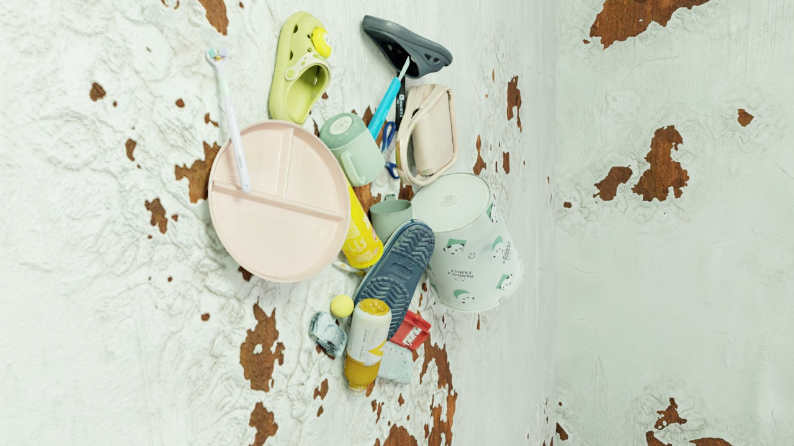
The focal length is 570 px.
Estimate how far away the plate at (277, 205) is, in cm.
79.9
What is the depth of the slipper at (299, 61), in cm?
86.2
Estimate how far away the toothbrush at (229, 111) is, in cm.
73.3
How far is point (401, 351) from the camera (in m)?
1.182
